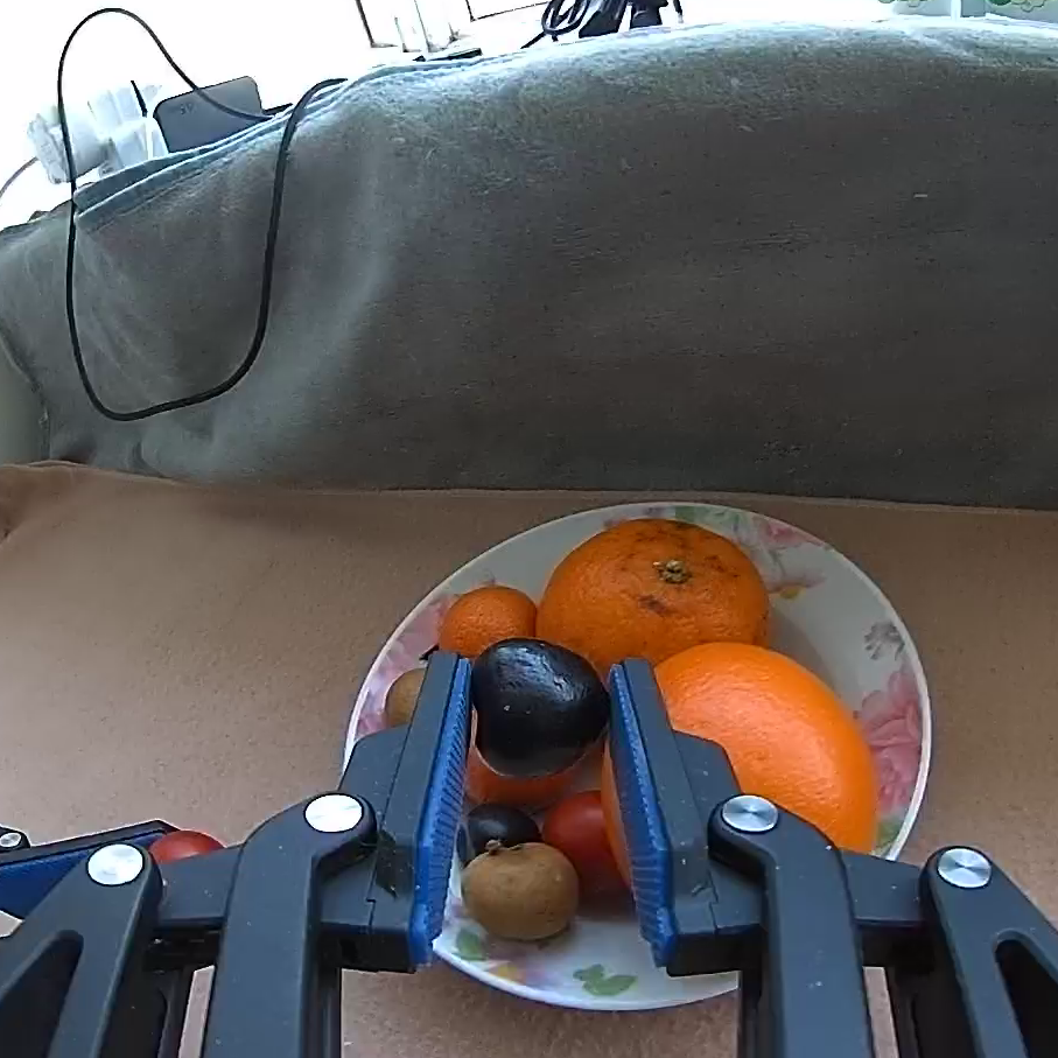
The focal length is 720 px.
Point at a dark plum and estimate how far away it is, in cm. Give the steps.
Position in the image: (535, 707)
Edges: (540, 640), (540, 778)
Size in pixels = 778 − 640 = 138 px
Physical size ≈ 2.5 cm
Distance from the camera = focal length × physical size ÷ size in pixels = 720 × 2.5 ÷ 138 = 13.0 cm
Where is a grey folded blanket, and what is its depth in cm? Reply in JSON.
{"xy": [761, 250], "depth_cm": 20.8}
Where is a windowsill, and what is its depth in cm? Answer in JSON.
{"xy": [759, 128], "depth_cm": 18.2}
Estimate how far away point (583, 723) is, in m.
0.121
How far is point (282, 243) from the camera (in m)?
0.276
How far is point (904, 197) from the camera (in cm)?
17.9
